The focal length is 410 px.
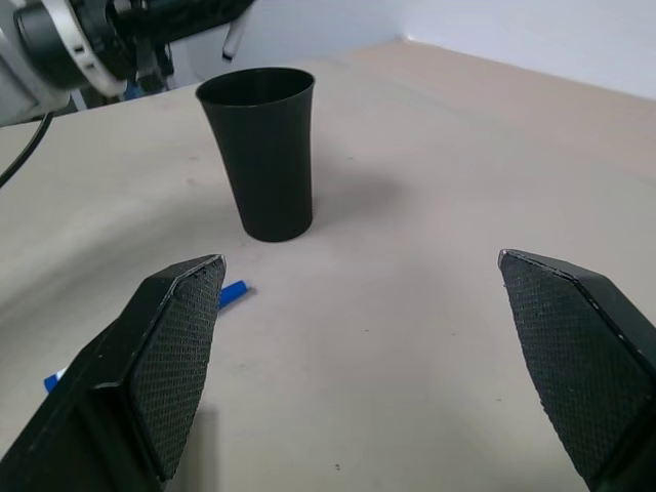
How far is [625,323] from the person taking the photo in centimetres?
6.4

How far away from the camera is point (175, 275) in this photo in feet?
0.26

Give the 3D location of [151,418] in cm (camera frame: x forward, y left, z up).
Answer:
(6.3, 2.7, -2.7)

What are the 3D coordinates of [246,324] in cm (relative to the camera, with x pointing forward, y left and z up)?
(25.7, 4.9, -5.0)

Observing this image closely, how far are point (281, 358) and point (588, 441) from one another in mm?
182

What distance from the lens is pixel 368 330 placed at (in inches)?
9.55

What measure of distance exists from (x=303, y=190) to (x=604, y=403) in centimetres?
26.8

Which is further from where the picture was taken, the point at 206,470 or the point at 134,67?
the point at 134,67

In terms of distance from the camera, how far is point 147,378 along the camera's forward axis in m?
0.06

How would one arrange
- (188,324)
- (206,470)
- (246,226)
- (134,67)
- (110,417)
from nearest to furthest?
1. (110,417)
2. (188,324)
3. (206,470)
4. (134,67)
5. (246,226)

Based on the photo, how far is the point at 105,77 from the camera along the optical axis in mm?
250

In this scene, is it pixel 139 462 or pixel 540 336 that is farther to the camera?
pixel 540 336

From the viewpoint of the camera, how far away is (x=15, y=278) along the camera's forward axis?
1.042 feet

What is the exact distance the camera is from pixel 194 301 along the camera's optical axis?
8.3 centimetres

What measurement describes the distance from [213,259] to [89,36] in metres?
0.22

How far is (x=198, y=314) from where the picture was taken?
0.09 meters

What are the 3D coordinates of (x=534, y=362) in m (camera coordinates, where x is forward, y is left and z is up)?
(0.087, -0.045, -0.025)

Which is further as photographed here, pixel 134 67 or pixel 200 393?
pixel 134 67

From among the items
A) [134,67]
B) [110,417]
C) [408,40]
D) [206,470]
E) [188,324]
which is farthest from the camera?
[408,40]

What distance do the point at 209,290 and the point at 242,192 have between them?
0.730 ft

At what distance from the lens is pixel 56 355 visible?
25.3cm

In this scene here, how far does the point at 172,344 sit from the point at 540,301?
73 millimetres

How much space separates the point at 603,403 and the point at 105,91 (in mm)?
295
